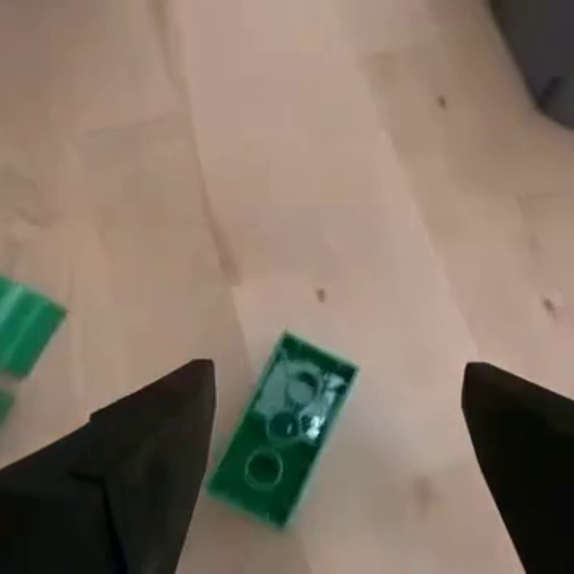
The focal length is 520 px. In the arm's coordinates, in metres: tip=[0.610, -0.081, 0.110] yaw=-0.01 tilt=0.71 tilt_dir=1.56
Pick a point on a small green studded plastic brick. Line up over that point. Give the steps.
Small green studded plastic brick: pixel (283, 426)
Spot straight below the gripper: (326, 420)
Error right in the picture ~ -0.016 m
Error up in the picture ~ -0.002 m
Picture right, in the arm's axes = (cos(yaw), sin(yaw)) = (cos(-0.01), sin(-0.01)) = (1.000, -0.010)
Picture up, in the arm's axes = (-sin(yaw), cos(yaw)) = (0.010, 1.000)
Move = error right * picture right + error up * picture up = -0.016 * (1.000, -0.010) + (-0.002) * (0.010, 1.000) = (-0.016, -0.002) m
Target = tip + move = (0.610, -0.081) + (-0.016, -0.002) = (0.594, -0.083) m
Distance to move = sqrt((-0.016)**2 + (-0.002)**2) = 0.016 m
Lined up to begin with (within 0.02 m)? 0.016 < 0.02, so yes
